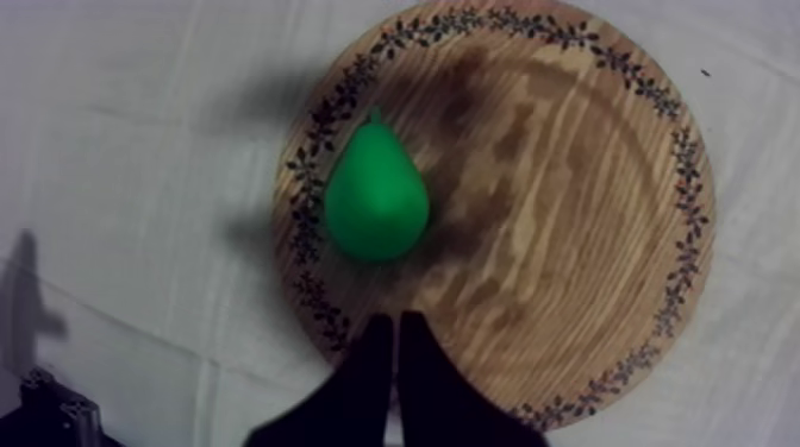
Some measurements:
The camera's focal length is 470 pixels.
<question>Do you know how wide the pear is? A rough figure will do. Reply in plain English.</question>
<answer>Width-wise, the pear comes in at 61 mm.</answer>
<question>Report the depth value at the pear. A rough figure will do. Reply in plain English.</question>
<answer>The estimated depth of the pear from the camera is 254 mm.</answer>
